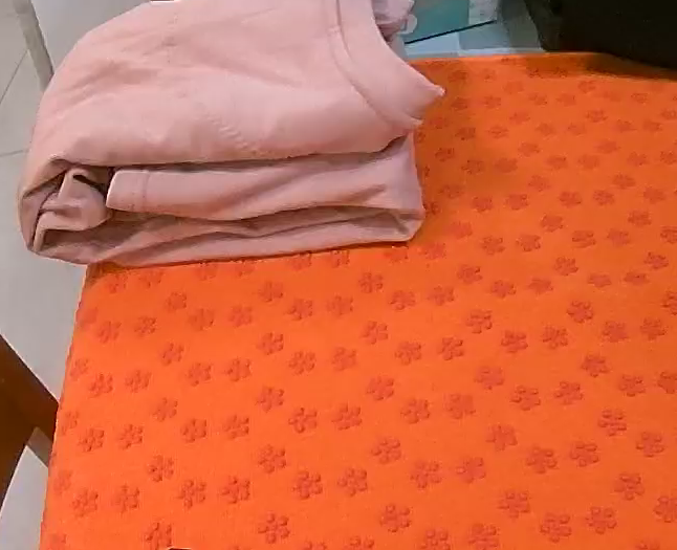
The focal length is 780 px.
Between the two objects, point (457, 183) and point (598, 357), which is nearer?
point (598, 357)

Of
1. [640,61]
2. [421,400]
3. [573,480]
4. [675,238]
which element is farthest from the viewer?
[640,61]

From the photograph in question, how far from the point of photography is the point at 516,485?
284mm

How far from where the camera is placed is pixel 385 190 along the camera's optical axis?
13.93 inches

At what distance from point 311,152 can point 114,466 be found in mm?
159

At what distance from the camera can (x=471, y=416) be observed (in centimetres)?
30.7

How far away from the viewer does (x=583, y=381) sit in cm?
31.2

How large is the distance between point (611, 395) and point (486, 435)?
0.06 m

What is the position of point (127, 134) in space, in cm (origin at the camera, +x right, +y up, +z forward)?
(-9.7, 6.5, 34.7)

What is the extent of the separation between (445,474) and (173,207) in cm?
17.0

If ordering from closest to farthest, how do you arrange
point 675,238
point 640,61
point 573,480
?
point 573,480 < point 675,238 < point 640,61

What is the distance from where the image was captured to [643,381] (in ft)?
1.01

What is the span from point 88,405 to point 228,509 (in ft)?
0.28

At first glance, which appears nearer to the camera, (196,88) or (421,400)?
(421,400)

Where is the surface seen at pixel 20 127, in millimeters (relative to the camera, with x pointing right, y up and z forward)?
(-818, 388, 1872)

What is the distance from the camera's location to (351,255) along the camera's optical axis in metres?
0.37

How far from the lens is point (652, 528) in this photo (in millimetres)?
264

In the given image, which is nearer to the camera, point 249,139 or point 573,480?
point 573,480

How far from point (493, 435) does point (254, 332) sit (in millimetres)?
115

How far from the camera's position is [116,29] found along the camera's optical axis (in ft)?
1.34

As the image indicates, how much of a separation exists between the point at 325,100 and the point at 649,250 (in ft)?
0.55

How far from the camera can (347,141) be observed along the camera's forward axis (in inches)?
13.65

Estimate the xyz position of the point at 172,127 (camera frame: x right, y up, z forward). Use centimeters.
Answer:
(-7.6, 6.7, 34.7)
